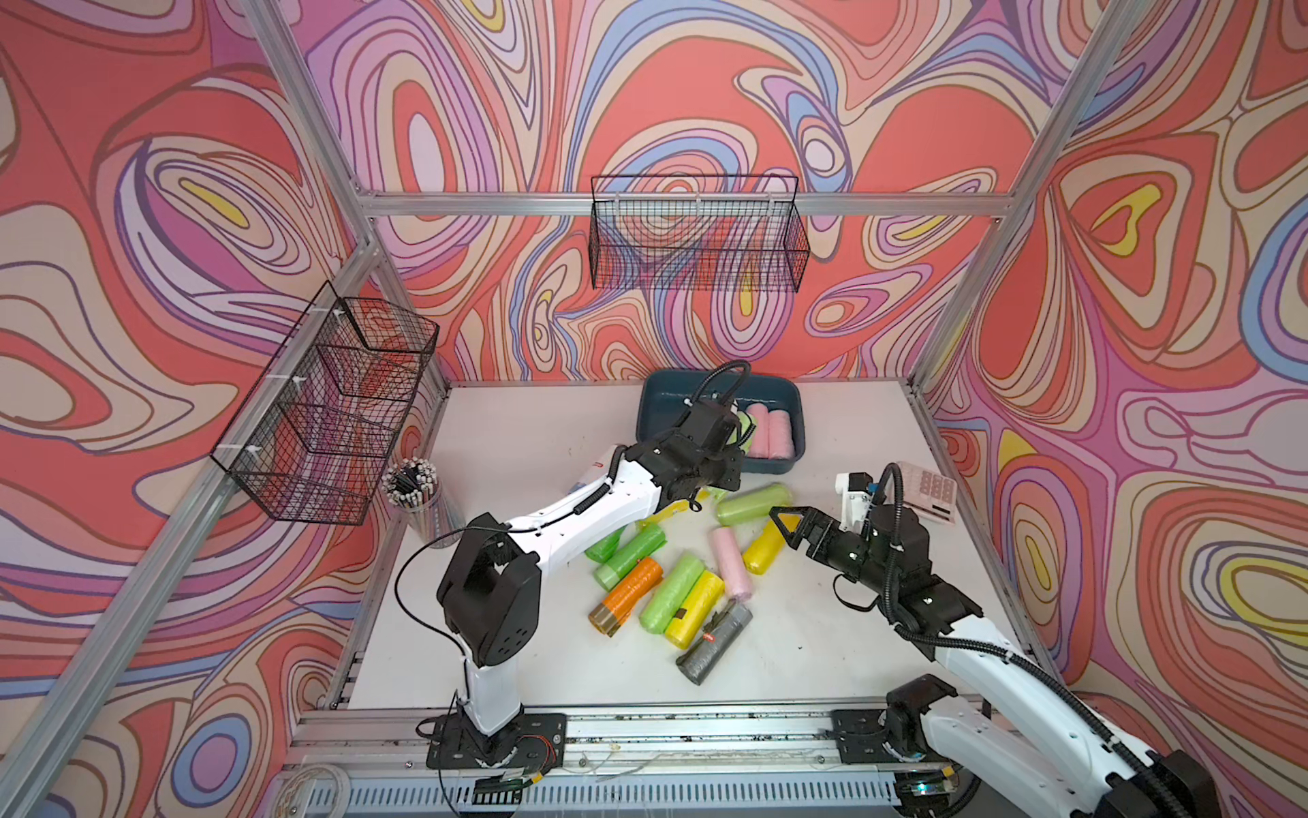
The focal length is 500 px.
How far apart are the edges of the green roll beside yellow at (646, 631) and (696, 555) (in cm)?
15.3
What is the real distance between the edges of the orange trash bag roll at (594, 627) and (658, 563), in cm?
15.1
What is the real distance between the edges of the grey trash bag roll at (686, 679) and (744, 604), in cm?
15.3
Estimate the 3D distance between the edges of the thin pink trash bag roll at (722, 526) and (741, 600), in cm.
13.7
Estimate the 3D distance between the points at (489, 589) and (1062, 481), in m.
0.900
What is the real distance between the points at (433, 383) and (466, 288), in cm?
28.3
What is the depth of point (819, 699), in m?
0.800
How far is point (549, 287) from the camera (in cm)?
106.0
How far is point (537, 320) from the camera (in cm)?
112.7
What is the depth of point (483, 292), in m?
1.064
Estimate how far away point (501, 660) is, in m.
0.501
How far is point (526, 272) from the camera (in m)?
1.036
